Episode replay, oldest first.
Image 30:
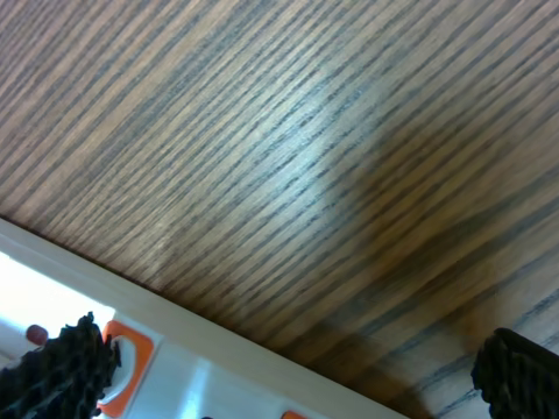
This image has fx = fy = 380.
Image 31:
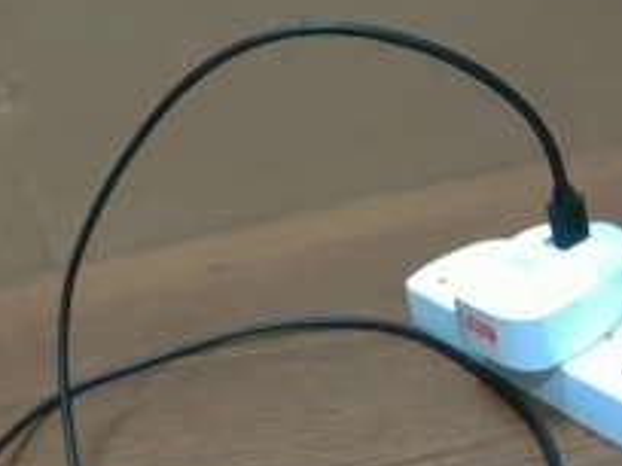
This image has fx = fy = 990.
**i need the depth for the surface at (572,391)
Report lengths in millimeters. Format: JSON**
{"result_mm": 393}

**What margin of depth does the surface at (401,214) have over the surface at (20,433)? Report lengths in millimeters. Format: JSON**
{"result_mm": 131}

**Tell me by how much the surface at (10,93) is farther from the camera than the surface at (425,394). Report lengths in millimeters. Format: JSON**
{"result_mm": 160}

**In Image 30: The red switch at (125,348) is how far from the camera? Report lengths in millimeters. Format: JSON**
{"result_mm": 104}

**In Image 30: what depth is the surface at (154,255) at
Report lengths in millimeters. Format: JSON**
{"result_mm": 121}

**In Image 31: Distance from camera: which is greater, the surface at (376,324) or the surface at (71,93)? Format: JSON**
{"result": "surface at (71,93)"}

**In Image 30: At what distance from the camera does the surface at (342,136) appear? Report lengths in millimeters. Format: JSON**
{"result_mm": 102}

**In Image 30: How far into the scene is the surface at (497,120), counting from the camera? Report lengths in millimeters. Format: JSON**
{"result_mm": 92}

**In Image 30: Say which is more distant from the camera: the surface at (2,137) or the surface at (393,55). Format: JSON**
{"result": "surface at (2,137)"}

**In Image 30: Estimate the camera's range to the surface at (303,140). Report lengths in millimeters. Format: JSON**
{"result_mm": 105}

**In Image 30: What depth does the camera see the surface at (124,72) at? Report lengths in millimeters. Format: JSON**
{"result_mm": 117}

